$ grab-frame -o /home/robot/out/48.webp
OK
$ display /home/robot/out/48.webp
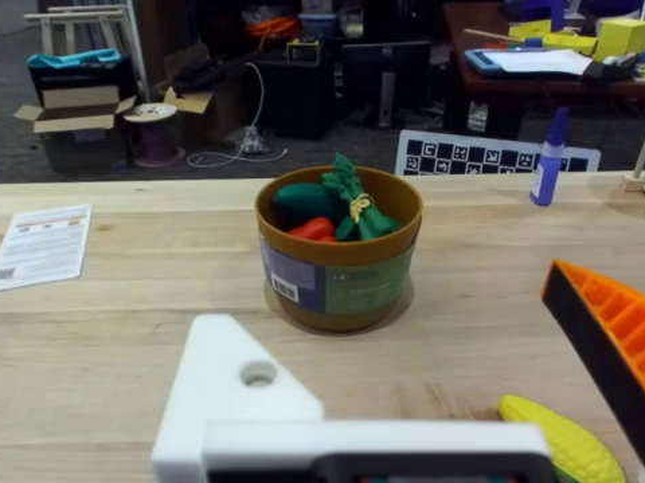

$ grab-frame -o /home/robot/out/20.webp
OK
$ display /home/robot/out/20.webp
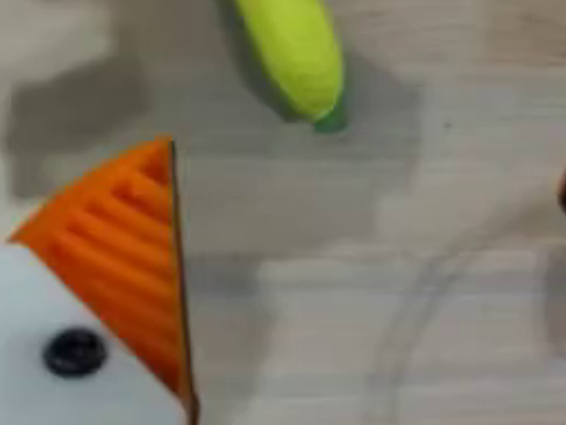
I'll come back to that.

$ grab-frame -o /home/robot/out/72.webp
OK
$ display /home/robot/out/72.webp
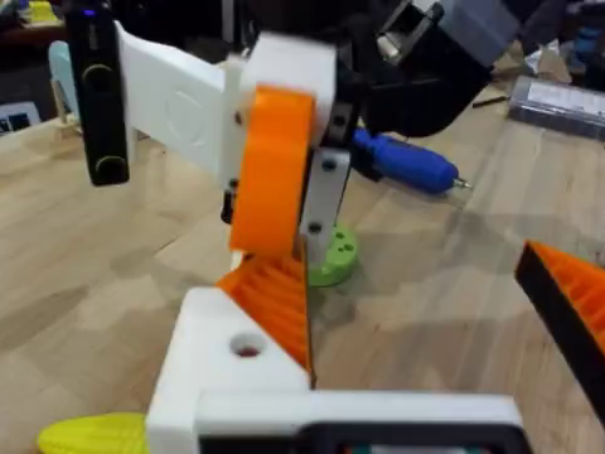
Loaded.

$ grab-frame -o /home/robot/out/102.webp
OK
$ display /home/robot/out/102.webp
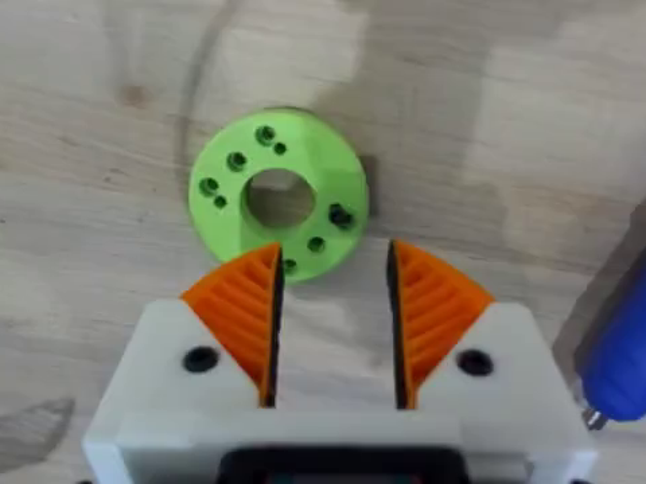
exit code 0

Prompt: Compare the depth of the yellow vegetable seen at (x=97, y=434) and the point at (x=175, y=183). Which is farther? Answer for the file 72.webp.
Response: The point at (x=175, y=183).

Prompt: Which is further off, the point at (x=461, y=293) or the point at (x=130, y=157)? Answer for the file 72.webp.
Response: The point at (x=461, y=293).

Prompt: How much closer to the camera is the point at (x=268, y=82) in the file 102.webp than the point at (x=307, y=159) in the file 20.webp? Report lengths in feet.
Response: 0.5 feet.

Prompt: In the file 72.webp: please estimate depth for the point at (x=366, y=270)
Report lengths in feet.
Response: 1.4 feet.

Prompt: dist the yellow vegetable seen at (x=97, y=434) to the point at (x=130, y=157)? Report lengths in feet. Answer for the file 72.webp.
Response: 0.6 feet.

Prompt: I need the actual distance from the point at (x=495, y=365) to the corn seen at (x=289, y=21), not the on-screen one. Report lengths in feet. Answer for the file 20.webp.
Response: 0.7 feet.

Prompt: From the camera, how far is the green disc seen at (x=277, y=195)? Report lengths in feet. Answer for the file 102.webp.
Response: 0.8 feet.

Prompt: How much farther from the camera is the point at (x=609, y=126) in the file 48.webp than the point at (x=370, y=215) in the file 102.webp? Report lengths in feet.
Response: 9.7 feet.

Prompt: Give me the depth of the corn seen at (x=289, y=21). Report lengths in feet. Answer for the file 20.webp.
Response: 1.1 feet.

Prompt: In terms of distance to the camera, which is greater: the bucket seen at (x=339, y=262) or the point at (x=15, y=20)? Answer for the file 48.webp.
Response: The point at (x=15, y=20).

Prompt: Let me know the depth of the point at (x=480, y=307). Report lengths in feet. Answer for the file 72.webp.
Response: 1.3 feet.

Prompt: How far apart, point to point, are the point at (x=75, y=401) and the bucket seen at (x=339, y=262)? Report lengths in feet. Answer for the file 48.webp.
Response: 0.7 feet.

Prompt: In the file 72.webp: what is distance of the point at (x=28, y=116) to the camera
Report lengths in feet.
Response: 4.7 feet.

